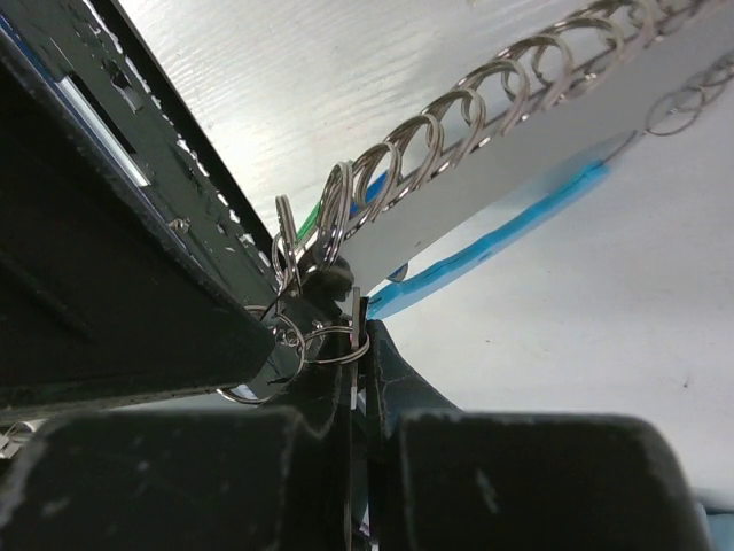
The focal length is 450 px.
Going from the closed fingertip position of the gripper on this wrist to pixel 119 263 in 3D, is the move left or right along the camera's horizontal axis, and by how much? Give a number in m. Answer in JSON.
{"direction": "left", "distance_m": 0.044}

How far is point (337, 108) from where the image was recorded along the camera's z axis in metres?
0.207

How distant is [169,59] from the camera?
0.716ft

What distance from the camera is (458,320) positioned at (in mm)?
273

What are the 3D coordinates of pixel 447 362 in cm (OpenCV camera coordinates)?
(5.4, 5.7, 30.1)

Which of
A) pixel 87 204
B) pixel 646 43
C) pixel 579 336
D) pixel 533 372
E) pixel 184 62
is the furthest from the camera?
pixel 533 372

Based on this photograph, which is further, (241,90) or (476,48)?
(241,90)

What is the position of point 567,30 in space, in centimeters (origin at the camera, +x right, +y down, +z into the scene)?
(7.1, -8.7, 15.7)

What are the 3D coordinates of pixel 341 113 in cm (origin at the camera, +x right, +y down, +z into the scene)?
(-1.2, -7.6, 20.8)

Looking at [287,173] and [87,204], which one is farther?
[287,173]

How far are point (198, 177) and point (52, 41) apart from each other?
9.7cm

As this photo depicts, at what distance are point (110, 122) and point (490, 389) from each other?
0.289 m

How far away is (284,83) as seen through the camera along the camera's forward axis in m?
0.207

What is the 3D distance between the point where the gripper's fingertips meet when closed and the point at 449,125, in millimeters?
103

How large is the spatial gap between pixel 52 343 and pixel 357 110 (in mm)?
166

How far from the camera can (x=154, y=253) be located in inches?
3.48

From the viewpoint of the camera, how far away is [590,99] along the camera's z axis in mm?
152

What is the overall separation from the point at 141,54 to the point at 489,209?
0.189 meters

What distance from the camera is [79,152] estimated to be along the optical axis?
0.077m

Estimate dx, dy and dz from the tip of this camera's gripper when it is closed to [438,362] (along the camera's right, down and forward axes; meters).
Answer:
(0.050, 0.041, 0.154)

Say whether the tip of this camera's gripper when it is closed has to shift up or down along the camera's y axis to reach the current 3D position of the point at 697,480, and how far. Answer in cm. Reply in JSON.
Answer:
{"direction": "down", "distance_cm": 12.0}

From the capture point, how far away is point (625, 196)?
0.626 ft

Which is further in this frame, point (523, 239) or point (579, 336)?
point (579, 336)

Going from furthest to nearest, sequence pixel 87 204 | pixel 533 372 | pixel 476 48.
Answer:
1. pixel 533 372
2. pixel 476 48
3. pixel 87 204

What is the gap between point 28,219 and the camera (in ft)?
0.245

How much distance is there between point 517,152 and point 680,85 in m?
0.064

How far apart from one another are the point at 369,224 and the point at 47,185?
88 mm
